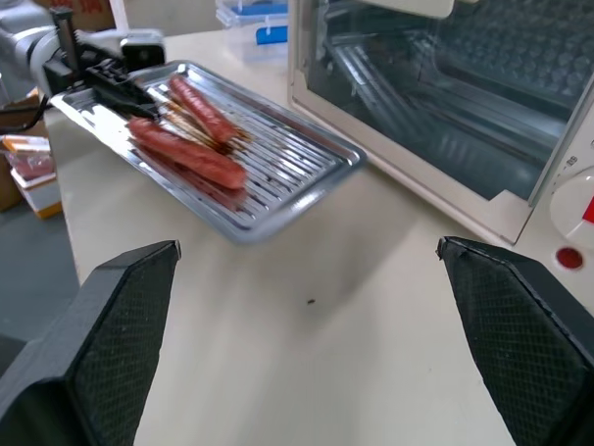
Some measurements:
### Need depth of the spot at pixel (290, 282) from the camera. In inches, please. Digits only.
10.3

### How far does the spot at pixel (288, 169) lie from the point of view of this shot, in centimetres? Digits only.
28.1

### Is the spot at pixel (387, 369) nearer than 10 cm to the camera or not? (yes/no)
No.

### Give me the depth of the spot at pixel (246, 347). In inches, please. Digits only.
8.8

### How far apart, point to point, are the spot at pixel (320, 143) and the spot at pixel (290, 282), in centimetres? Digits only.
11.5

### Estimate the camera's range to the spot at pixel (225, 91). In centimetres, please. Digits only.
36.6

